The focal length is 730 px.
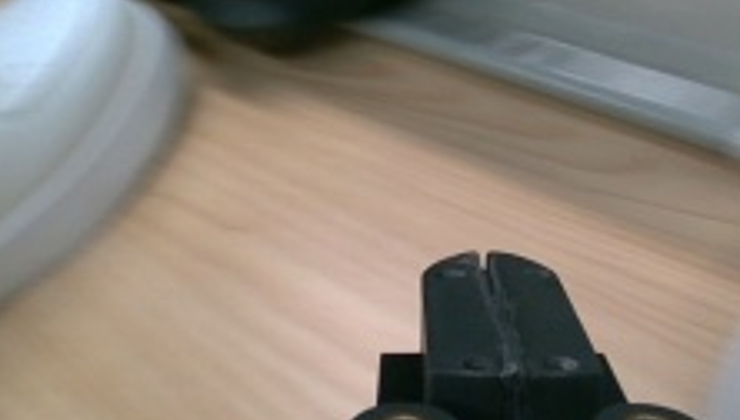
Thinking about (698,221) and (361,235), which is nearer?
(698,221)

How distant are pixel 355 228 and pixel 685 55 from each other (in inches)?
5.51

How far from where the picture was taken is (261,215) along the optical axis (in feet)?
0.93

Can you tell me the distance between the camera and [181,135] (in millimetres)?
326

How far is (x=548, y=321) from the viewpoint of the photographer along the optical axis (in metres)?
0.09

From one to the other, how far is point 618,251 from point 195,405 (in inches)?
5.80

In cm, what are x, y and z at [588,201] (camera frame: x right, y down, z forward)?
(7.5, -0.3, 24.5)

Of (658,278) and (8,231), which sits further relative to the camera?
(8,231)

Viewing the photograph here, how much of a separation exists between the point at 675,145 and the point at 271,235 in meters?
0.15

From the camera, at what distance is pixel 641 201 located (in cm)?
23.9

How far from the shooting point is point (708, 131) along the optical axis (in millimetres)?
245

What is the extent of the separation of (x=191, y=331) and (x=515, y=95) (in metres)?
0.15

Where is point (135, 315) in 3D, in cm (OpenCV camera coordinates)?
(-8.5, 3.9, 27.0)

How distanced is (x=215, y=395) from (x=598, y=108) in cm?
17.1

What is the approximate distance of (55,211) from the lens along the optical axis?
0.28 m

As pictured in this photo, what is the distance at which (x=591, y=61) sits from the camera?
0.28 m

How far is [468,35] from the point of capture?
12.07 inches

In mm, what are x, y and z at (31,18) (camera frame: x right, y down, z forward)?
(-129, -73, 297)

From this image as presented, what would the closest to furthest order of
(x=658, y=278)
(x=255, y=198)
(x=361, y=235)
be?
(x=658, y=278) → (x=361, y=235) → (x=255, y=198)

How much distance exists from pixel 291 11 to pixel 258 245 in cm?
9.8

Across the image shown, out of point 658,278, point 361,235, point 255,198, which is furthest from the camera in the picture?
point 255,198

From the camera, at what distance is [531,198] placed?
0.830ft
